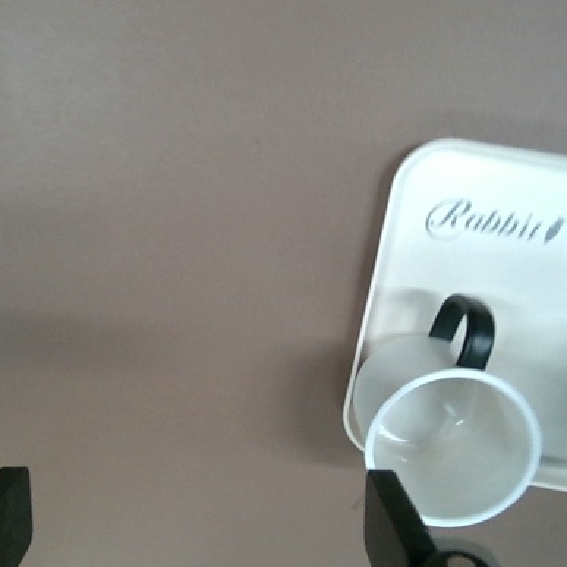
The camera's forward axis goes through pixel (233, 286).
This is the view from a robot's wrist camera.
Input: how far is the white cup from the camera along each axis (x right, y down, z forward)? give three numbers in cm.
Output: (15.0, 9.9, 40.1)
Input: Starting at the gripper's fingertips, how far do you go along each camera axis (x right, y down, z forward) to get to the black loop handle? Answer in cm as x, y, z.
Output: (14.7, -3.9, 14.9)
